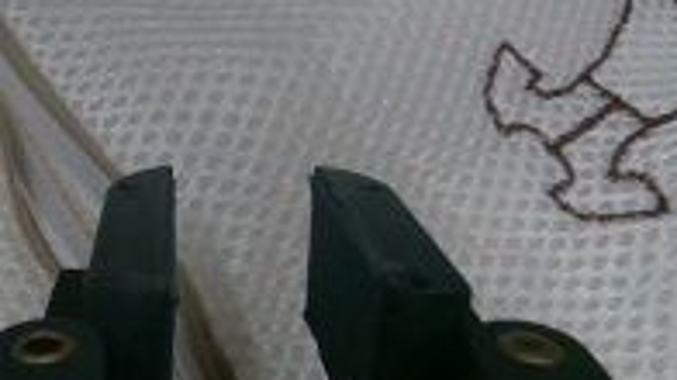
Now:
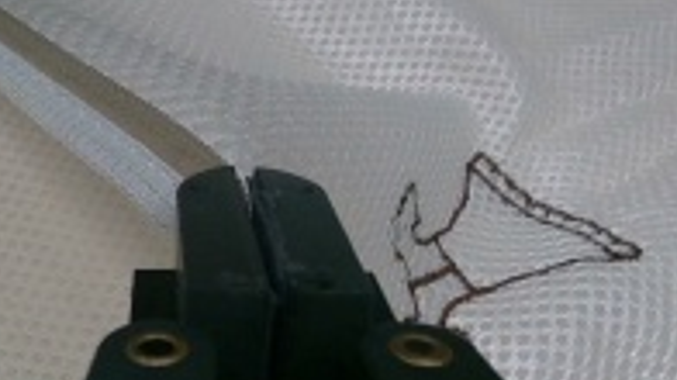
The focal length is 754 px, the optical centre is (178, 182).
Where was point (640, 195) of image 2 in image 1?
out of view
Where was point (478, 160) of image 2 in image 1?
out of view
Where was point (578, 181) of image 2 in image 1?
out of view
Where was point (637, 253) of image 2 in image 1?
out of view
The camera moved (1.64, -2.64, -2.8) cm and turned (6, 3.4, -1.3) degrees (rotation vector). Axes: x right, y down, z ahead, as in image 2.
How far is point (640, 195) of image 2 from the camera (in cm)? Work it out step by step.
In image 1: out of view, so can't triangulate
Estimated depth ≈ 21.0 cm
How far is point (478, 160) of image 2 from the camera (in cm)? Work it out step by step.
In image 1: out of view, so can't triangulate
Estimated depth ≈ 21.3 cm
